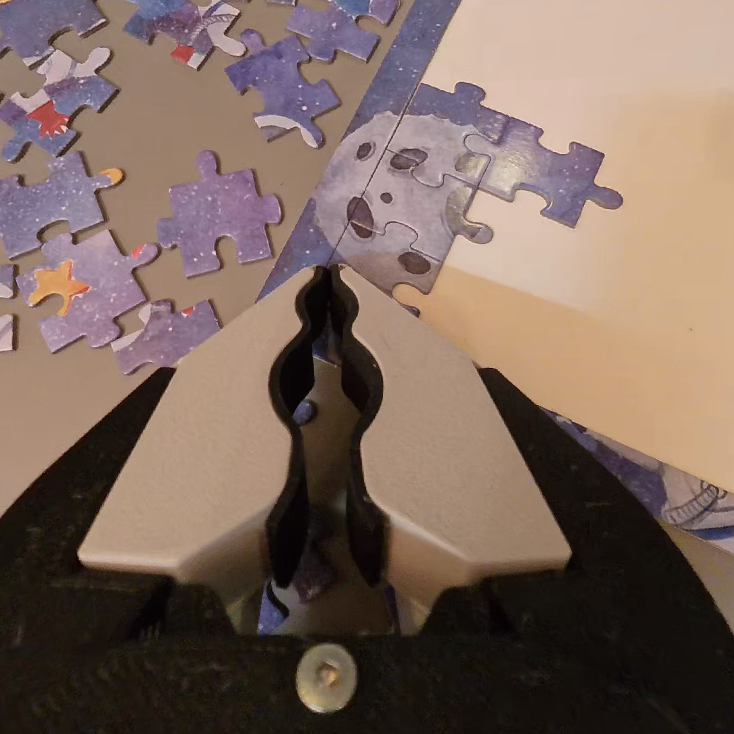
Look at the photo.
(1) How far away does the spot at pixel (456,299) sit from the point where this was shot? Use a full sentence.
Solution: From the viewpoint of this photo, the spot at pixel (456,299) is 154 mm away.
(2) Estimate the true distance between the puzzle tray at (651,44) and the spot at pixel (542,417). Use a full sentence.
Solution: The straight-line distance between the puzzle tray at (651,44) and the spot at pixel (542,417) is 155 mm.
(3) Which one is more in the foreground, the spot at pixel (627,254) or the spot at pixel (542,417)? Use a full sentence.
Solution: Of the spot at pixel (627,254) and the spot at pixel (542,417), the shallower in depth is the spot at pixel (542,417).
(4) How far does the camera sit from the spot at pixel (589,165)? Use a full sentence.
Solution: The distance between the lens and the spot at pixel (589,165) is 162 mm.
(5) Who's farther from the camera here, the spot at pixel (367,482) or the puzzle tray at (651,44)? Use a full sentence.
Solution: Ranking the spot at pixel (367,482) and the puzzle tray at (651,44) by depth, the farther comes out as the puzzle tray at (651,44).
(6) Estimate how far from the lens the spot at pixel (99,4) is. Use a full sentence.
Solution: The image puts the spot at pixel (99,4) at a depth of 165 mm.
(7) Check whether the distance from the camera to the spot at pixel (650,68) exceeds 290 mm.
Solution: no
